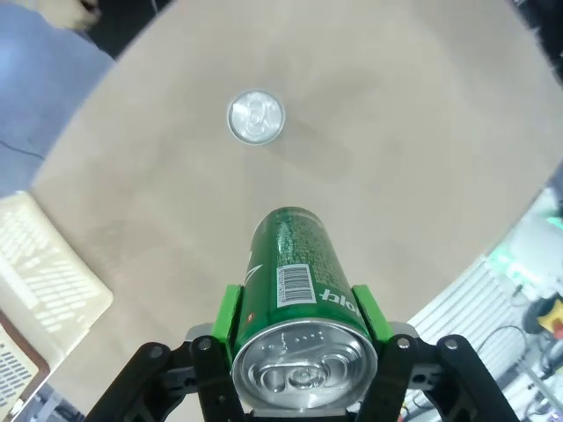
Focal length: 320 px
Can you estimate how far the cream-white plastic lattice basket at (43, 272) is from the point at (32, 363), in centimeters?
14.4
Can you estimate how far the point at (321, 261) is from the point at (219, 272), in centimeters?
33.7
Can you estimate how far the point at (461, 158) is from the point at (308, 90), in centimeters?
24.3
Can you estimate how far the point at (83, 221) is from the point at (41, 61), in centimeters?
140.3
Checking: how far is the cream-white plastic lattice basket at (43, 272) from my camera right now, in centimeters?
36.2
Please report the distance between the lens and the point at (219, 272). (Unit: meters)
0.450
